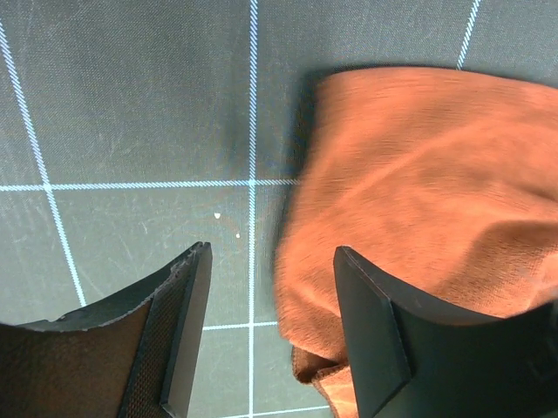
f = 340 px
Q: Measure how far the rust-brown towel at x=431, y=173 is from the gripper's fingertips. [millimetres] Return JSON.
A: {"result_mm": 103}
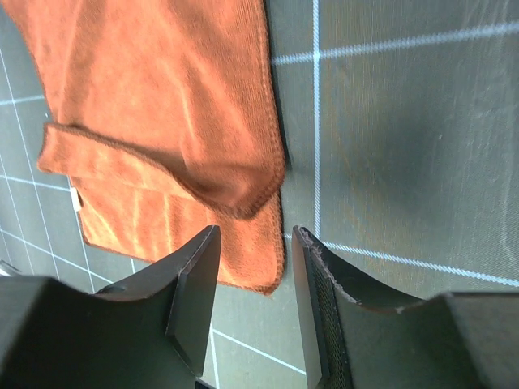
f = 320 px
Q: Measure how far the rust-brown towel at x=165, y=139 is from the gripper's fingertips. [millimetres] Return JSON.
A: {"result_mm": 138}
